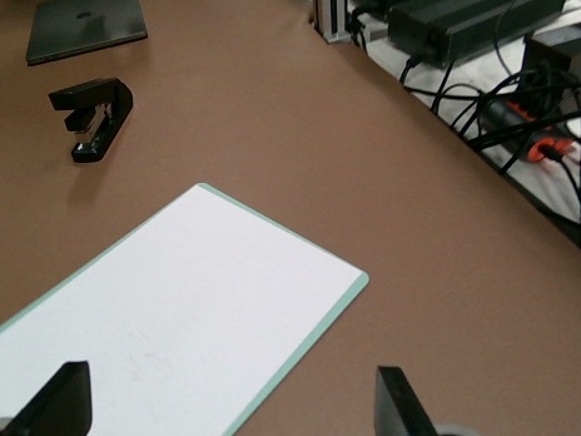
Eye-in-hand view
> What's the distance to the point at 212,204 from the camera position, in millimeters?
Approximately 497 mm.
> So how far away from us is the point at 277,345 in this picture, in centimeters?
Depth: 37.5 cm.
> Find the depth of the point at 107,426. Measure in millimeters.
That's 338 mm.
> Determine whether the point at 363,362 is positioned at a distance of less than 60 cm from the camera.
yes
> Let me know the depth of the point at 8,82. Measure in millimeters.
The depth is 763 mm.
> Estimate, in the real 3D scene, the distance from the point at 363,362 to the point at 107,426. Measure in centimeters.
They're about 18.8 cm apart.
